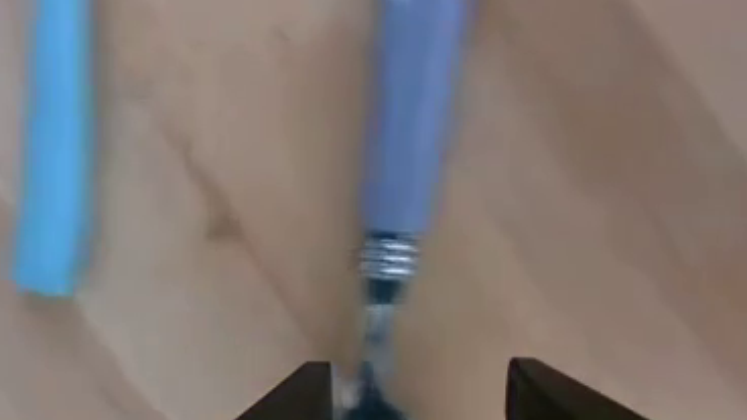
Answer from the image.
Prompt: Horizontally speaking, is the purple-handled spoon at <415, 88> between the blue-handled spoon at <55, 106> and the right edge of the image?
Response: yes

Prompt: If a robot told to pick up whichever of the purple-handled spoon at <415, 88> or the blue-handled spoon at <55, 106> is on the right grabbed the wrong one, which did it grab?
Response: the blue-handled spoon

